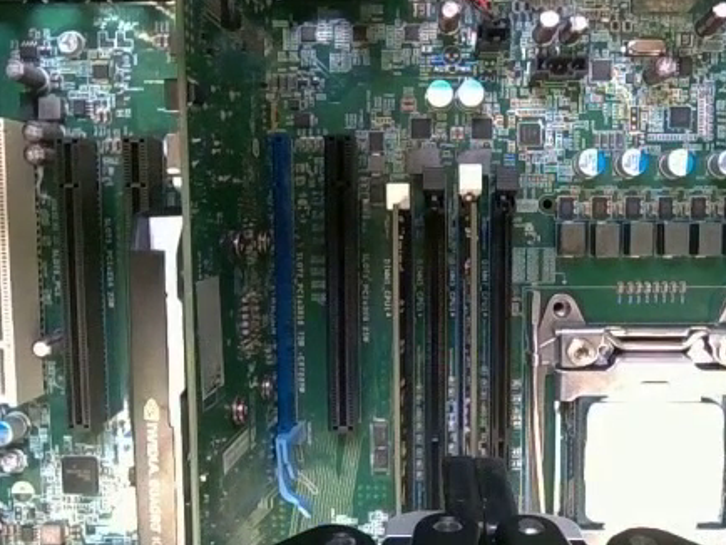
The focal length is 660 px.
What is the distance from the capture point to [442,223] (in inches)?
7.70

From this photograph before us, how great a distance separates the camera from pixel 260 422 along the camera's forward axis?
18.5 cm

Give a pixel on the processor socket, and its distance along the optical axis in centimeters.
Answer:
(653, 420), 19.4 centimeters

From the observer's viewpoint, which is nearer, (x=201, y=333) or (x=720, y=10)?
(x=201, y=333)

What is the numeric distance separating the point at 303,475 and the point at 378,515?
1.08 inches

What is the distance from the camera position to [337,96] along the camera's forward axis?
0.670ft

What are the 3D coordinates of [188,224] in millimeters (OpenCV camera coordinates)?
(-36, -10, 139)

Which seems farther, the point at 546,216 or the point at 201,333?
the point at 546,216

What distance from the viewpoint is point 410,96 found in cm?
20.1

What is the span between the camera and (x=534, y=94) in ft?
0.647

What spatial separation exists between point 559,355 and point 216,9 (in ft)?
0.441

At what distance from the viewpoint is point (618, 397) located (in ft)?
0.640

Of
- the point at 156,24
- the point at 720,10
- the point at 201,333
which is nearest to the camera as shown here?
the point at 201,333

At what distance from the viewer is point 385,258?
20.5 cm

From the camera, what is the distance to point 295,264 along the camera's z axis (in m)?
0.209

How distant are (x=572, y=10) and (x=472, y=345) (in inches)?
4.18

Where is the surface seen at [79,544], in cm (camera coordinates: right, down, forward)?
(-9.2, 8.9, 22.2)

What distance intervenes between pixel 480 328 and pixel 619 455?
0.190 feet
